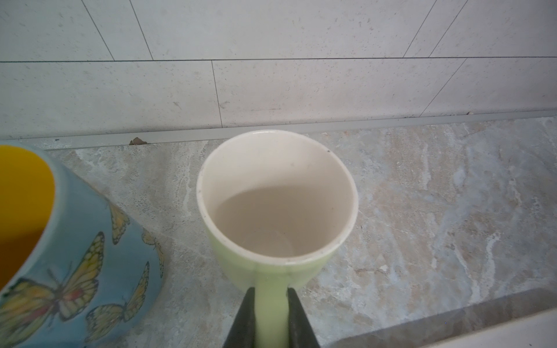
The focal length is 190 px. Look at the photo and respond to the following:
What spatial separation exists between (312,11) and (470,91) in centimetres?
30.0

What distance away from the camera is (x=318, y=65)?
0.782 ft

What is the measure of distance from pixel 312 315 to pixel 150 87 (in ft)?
0.926

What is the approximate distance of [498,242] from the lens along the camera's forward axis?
0.211 m

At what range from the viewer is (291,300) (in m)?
0.080

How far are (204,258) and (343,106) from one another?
272mm

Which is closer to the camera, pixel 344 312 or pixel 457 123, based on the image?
pixel 344 312

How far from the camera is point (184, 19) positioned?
0.183 m

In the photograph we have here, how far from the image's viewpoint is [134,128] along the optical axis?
0.883ft

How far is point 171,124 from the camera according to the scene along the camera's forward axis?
0.894 feet

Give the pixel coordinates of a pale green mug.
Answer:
(277, 204)

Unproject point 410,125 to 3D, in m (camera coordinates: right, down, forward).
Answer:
(0.222, -0.088, 0.306)

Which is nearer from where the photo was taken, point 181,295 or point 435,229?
point 181,295

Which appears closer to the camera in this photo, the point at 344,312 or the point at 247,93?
the point at 344,312

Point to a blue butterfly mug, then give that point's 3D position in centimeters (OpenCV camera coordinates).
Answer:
[75, 256], at (-8.4, 2.9, 8.4)

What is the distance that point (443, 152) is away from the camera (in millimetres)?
269

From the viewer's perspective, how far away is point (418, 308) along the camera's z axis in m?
0.175

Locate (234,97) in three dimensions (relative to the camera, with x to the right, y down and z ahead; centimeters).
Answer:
(-4.6, -10.8, 25.5)

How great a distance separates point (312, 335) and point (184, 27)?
245 mm
